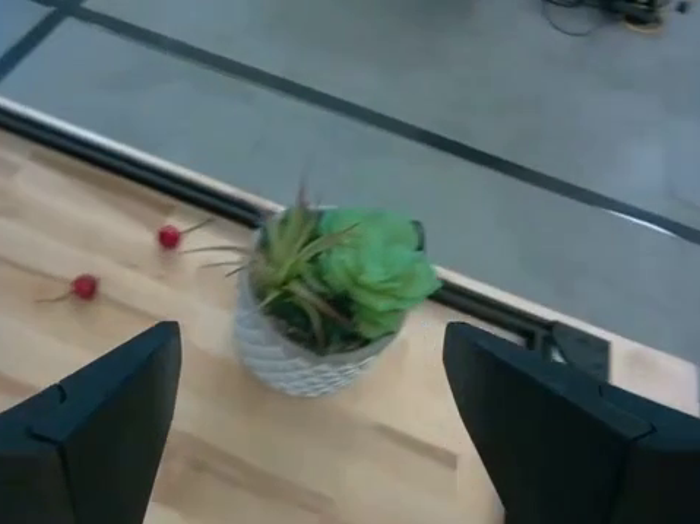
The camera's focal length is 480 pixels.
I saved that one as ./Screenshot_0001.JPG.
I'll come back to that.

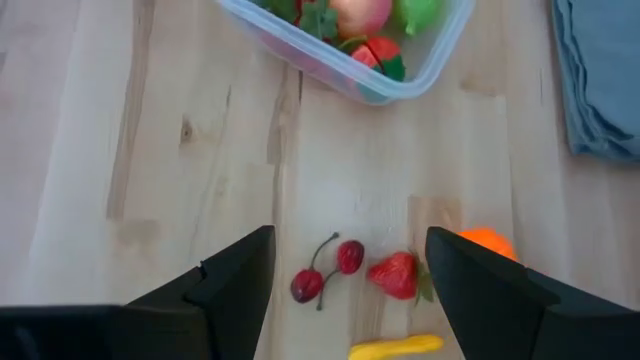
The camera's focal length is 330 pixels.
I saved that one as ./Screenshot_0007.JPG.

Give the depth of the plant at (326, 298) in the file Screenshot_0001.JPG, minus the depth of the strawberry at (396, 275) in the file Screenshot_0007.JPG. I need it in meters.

0.100 meters.

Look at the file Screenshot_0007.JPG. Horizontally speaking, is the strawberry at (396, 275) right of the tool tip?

Yes.

